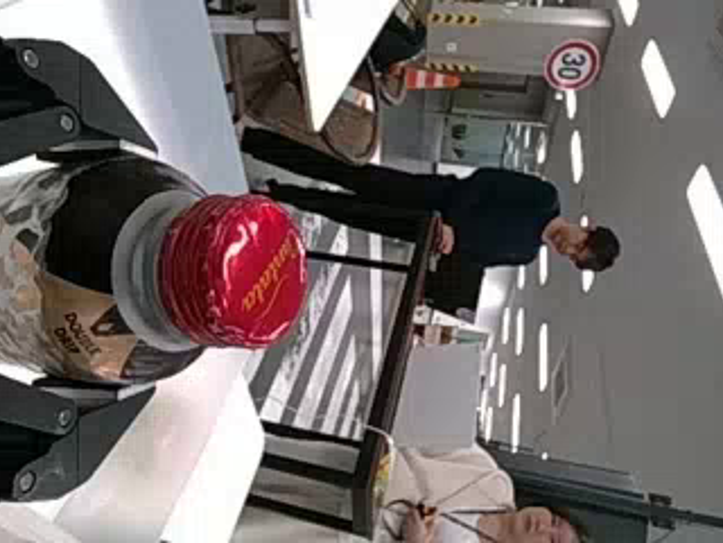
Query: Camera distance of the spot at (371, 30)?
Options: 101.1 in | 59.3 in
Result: 59.3 in
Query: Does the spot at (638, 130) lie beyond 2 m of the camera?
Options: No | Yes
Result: Yes
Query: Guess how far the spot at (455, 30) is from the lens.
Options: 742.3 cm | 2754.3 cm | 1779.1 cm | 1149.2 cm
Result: 742.3 cm
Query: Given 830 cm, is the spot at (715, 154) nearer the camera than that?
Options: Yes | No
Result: Yes
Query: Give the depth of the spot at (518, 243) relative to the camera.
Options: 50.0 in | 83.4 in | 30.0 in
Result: 83.4 in
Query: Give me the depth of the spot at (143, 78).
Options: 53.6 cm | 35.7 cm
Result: 35.7 cm
